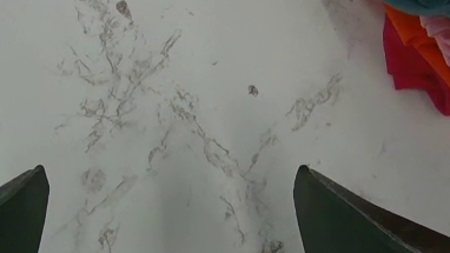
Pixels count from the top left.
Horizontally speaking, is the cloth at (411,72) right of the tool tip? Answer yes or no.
Yes
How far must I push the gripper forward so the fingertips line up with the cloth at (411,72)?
0.084 m
